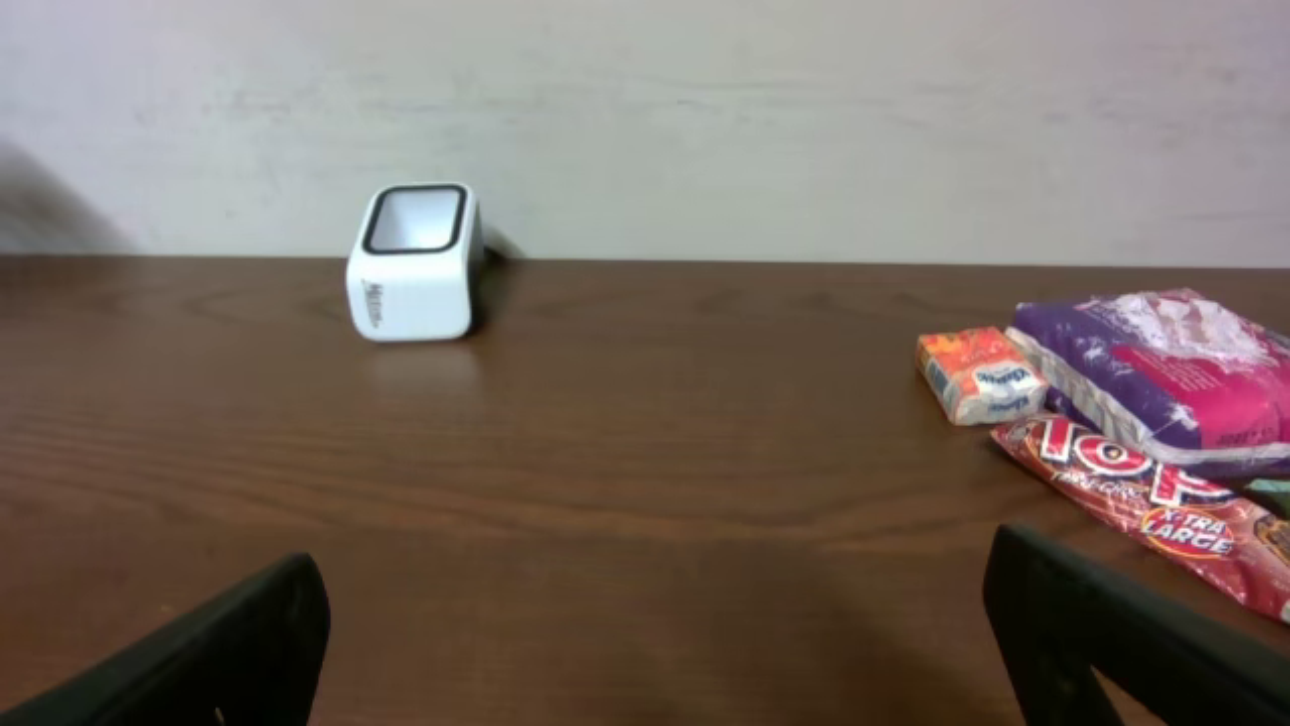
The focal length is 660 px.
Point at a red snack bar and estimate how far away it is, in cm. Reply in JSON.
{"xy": [1206, 527], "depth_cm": 29.7}
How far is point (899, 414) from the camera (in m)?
0.403
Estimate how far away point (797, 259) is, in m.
0.602
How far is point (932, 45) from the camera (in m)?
0.504
